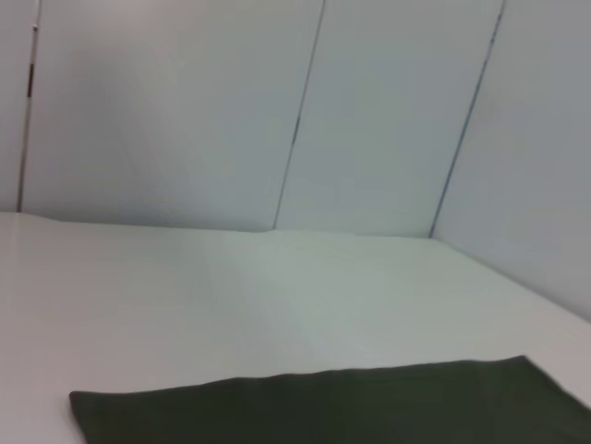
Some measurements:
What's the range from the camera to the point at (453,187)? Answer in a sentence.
The depth is 113.8cm.
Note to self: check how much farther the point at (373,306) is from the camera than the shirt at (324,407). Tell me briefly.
About 25.0cm further away.
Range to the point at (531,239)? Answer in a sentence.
That's 99.9cm.
